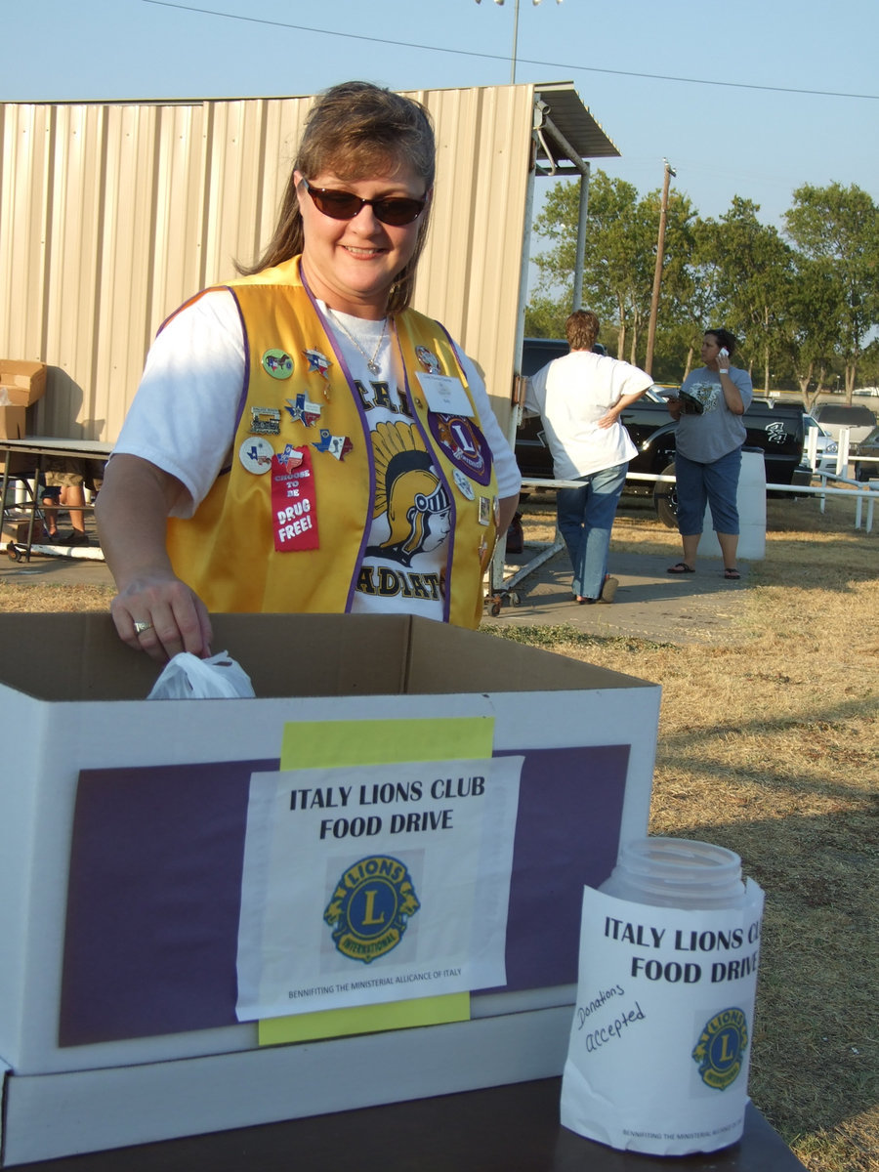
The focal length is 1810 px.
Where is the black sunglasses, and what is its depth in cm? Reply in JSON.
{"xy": [356, 204], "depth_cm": 234.0}
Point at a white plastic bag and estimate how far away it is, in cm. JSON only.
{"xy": [201, 679], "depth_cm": 169.4}
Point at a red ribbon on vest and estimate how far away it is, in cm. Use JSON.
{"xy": [293, 500], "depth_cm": 222.0}
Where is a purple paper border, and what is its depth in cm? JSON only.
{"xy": [199, 858], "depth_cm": 151.9}
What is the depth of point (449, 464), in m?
2.405
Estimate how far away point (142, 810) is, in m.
1.494
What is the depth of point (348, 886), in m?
1.568
